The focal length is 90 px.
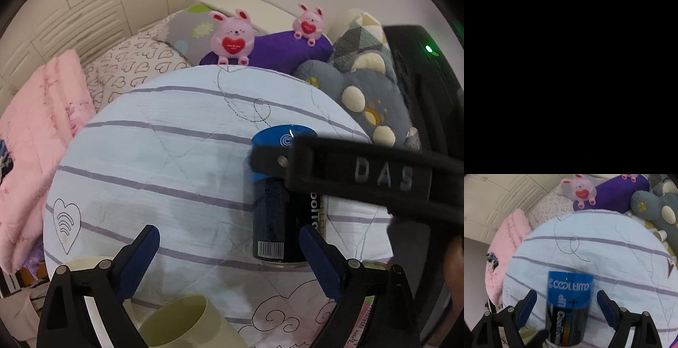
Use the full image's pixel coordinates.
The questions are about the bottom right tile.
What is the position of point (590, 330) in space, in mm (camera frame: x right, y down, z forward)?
(35, 120, 123)

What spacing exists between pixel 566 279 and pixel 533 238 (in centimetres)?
19.1

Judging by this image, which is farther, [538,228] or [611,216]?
[538,228]

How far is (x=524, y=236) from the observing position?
2.347 feet

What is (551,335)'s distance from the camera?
0.090 m

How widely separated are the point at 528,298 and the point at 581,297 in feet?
0.198

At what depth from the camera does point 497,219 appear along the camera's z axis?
3.756ft

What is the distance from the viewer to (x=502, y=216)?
1.176 metres

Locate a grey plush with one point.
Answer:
[659,204]

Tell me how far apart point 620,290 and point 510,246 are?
864 mm

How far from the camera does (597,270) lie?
0.469 ft

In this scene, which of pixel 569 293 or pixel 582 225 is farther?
pixel 582 225

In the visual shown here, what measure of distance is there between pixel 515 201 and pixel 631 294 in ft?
5.956

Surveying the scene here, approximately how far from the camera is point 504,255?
68.1 centimetres

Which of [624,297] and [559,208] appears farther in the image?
[559,208]

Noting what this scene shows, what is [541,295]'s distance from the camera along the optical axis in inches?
7.24

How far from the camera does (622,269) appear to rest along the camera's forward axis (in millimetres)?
125

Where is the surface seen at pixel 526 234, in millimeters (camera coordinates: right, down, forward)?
(-395, -246, 730)
